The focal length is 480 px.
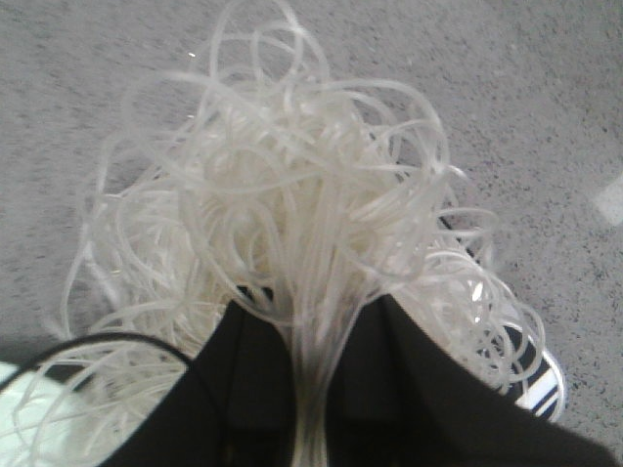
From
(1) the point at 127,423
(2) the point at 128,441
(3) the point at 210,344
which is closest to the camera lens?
(2) the point at 128,441

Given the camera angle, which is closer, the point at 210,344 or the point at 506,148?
the point at 210,344

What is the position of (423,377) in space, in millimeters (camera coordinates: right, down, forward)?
(17, 22, 76)

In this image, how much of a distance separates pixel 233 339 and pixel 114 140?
207 millimetres

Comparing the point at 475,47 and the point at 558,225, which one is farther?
the point at 475,47

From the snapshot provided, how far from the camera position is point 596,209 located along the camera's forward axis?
0.286 meters

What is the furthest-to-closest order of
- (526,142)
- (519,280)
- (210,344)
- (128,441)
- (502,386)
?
1. (526,142)
2. (519,280)
3. (502,386)
4. (210,344)
5. (128,441)

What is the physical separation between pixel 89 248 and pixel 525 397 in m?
0.225

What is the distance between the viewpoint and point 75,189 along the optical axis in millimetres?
256

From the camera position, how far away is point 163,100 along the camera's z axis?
27.2 cm

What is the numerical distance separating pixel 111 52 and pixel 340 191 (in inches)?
9.27

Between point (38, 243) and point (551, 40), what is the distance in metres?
0.331

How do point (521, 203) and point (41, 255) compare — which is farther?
point (521, 203)

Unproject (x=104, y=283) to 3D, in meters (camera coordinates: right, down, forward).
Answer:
(-0.100, 0.024, 0.235)

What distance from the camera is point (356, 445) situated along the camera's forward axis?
7.7 cm

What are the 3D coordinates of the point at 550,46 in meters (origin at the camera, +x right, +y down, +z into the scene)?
(0.156, -0.123, 0.311)

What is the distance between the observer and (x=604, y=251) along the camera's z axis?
0.280 metres

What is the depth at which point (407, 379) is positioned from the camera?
78 millimetres

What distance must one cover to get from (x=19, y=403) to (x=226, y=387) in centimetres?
18.2

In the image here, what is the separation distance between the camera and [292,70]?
27.9cm

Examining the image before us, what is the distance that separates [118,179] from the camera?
254 millimetres

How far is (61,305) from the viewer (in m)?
0.235

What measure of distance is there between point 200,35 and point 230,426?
26.8 cm
